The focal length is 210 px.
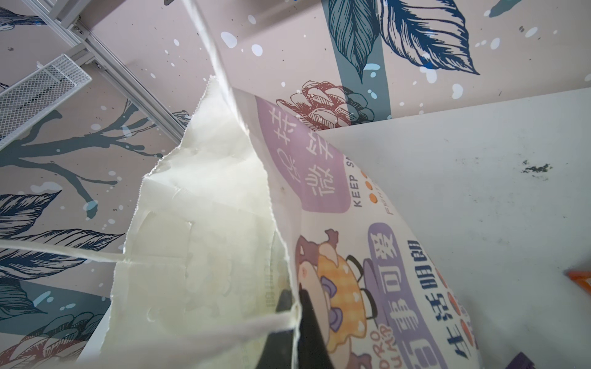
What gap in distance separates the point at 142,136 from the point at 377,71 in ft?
2.15

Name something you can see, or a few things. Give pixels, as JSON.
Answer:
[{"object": "paper bag", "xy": [208, 208]}]

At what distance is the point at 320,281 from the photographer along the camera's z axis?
9.3 cm

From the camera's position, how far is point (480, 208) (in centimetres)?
28.0

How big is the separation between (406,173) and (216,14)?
45.1cm

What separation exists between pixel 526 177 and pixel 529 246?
0.10m

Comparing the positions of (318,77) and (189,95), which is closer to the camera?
(318,77)

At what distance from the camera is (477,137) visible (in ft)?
1.11

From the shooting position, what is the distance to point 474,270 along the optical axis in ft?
0.81

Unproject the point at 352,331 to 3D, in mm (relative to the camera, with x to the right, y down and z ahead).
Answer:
(26, 62, 92)

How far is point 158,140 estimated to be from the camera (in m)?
0.66

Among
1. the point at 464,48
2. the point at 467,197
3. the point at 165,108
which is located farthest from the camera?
the point at 165,108

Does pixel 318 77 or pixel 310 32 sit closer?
pixel 310 32

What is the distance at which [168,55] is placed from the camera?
49.5cm

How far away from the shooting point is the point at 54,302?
457 millimetres

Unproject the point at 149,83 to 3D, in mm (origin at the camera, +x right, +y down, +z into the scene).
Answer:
(-407, -257, 579)

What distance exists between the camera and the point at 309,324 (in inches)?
2.82

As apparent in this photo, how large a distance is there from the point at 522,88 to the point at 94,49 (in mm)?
901
